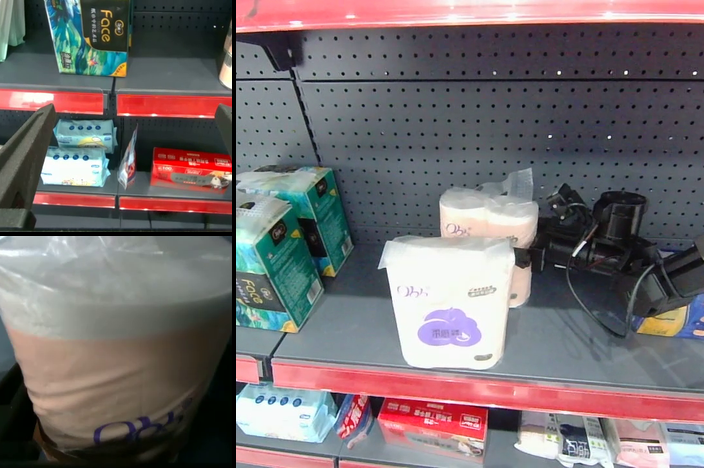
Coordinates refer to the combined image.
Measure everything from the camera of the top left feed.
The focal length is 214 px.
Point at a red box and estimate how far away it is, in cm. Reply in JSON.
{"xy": [195, 171], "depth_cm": 62.5}
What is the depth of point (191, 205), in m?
0.68
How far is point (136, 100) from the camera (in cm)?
39.1
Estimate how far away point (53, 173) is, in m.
0.65
